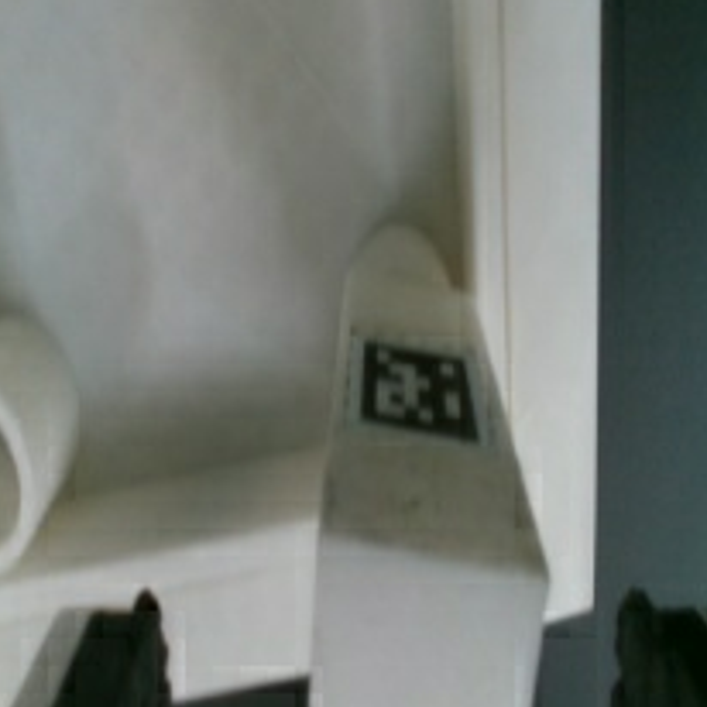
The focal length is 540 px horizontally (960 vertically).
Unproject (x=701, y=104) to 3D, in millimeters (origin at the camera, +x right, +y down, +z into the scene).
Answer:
(96, -39, 150)

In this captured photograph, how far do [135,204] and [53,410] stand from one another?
0.04 m

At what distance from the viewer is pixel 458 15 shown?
140mm

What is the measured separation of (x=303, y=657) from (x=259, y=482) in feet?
0.10

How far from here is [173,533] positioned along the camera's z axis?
15.5 cm

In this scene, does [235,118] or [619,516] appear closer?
[235,118]

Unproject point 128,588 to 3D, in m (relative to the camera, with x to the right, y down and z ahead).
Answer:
(-0.063, 0.037, 0.153)

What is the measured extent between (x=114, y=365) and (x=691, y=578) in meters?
0.19

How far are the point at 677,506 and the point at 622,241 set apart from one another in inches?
2.23

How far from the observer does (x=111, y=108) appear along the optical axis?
0.15m

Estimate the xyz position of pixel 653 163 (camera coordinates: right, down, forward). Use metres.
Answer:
(0.085, -0.030, 0.154)

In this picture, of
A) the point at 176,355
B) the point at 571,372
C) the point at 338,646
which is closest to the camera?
the point at 338,646

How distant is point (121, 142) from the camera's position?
0.15 m

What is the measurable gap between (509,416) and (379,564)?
7.3 cm

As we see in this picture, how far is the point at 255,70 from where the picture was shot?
0.15m

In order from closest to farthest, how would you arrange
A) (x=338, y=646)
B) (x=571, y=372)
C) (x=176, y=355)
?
(x=338, y=646) → (x=571, y=372) → (x=176, y=355)

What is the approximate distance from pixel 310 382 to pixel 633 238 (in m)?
0.10

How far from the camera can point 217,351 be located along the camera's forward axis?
0.543 ft

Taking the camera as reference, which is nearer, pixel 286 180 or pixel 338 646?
pixel 338 646

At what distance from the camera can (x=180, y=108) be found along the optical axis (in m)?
0.15

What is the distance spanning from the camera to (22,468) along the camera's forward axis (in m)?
0.15

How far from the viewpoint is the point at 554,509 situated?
0.471ft

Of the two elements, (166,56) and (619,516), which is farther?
(619,516)
